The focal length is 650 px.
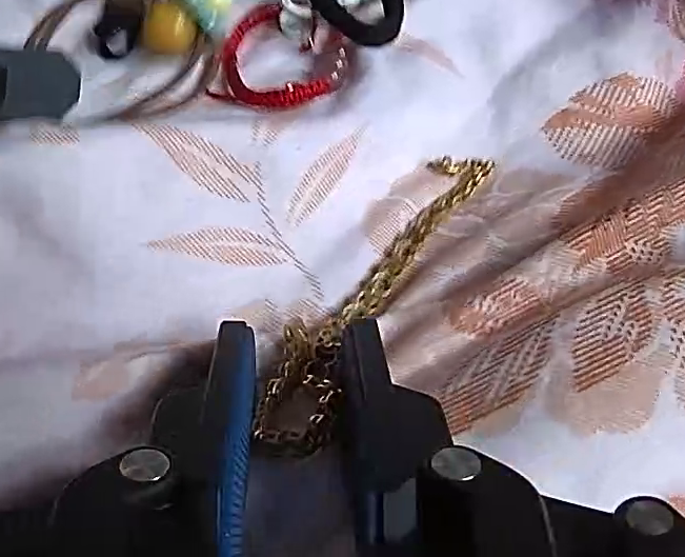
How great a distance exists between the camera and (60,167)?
0.134 m

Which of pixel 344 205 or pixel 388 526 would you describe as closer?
pixel 388 526

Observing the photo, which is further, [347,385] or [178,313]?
[178,313]

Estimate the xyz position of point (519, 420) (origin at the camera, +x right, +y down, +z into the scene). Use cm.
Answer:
(3.1, 2.5, 10.8)

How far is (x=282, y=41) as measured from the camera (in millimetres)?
189

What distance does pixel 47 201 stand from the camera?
13.2 centimetres

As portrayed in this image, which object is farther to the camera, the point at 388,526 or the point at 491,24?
the point at 491,24

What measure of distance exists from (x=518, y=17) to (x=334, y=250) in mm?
105

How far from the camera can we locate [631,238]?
0.125 m

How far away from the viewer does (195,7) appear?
18.3 cm

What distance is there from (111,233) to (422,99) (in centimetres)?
9.3

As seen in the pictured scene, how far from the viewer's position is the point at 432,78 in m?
0.181

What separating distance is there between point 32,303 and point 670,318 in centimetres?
12.6

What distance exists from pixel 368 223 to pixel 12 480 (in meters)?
0.100

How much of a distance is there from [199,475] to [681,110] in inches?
6.89

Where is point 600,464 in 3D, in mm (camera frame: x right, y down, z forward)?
(45, 33, 103)

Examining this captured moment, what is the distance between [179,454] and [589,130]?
149 mm

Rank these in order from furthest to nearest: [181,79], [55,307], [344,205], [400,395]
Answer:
[181,79], [344,205], [55,307], [400,395]

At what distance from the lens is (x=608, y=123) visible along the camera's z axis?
0.586 ft

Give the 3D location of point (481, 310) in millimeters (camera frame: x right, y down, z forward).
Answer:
(27, 6, 122)

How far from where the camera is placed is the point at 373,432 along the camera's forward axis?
0.093m

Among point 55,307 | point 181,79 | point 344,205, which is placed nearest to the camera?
point 55,307

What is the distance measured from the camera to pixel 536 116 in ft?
0.600
